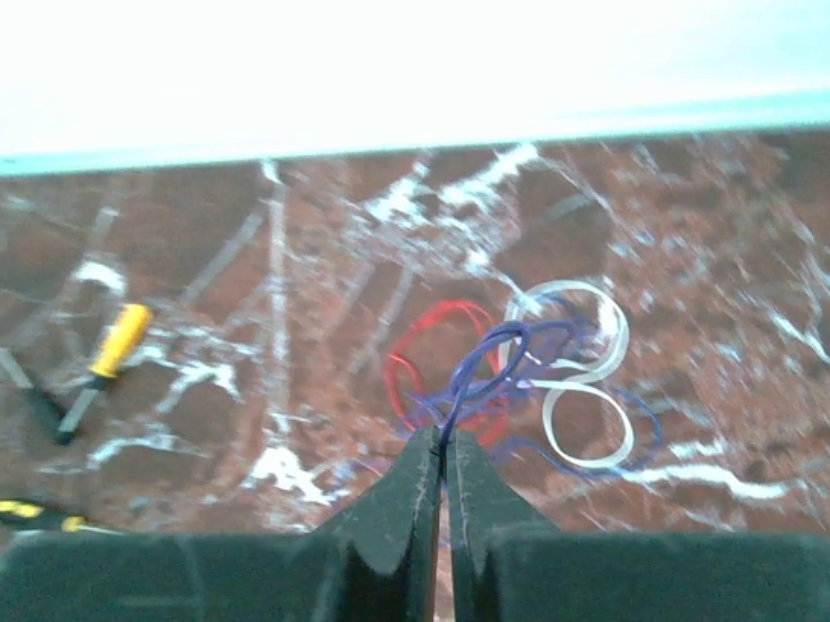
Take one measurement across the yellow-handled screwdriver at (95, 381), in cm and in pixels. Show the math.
Actual size ≈ 14.0 cm
Opposite edges: (61, 438), (144, 305)
Size in pixels = √((144 − 61)² + (438 − 305)²) = 157 px
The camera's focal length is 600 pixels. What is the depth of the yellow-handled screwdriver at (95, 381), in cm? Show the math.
Depth = focal length × actual size / size in pixels = 600 × 14.0 / 157 = 53.5 cm
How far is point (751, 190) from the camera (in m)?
0.45
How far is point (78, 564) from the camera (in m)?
0.03
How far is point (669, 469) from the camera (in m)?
0.41
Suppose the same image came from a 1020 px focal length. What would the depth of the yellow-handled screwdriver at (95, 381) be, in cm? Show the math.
Depth = focal length × actual size / size in pixels = 1020 × 14.0 / 157 = 91.0 cm
